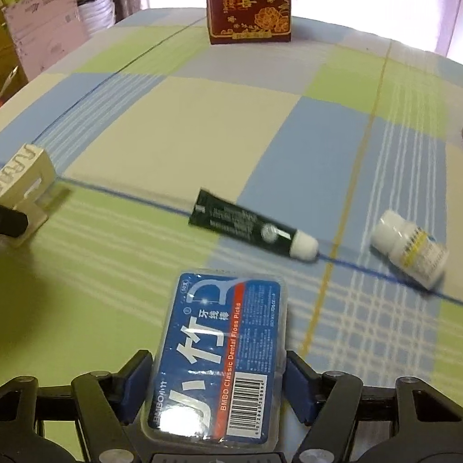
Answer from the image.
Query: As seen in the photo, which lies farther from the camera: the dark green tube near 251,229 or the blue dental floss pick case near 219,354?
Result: The dark green tube
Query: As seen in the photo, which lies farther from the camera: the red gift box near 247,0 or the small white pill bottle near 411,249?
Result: The red gift box
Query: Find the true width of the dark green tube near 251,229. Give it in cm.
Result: Approx. 1.9 centimetres
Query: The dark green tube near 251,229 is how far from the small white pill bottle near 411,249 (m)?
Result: Approx. 0.094 metres
